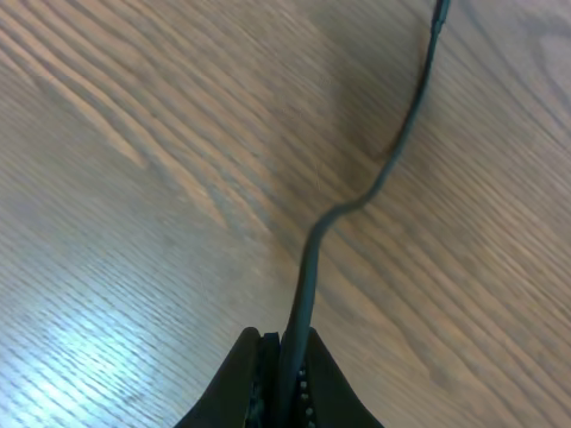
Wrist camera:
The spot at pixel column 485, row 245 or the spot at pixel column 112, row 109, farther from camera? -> spot at pixel column 485, row 245
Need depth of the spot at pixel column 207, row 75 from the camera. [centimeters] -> 23.8
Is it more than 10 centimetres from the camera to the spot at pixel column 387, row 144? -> yes
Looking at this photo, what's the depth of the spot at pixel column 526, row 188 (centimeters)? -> 27.0
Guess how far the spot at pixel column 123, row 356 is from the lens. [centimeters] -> 21.7
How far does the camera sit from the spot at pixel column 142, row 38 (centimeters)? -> 23.3
